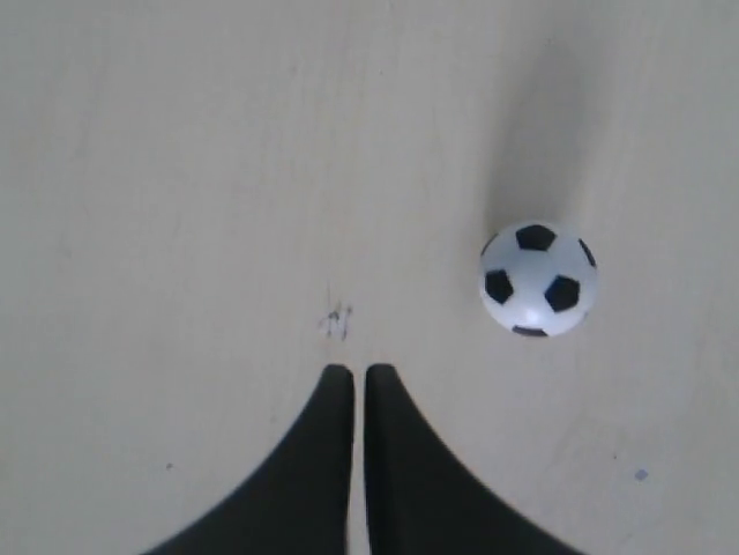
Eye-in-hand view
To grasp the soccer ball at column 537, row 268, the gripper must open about 0.03 metres.
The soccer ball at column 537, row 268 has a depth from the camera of 0.16 metres.
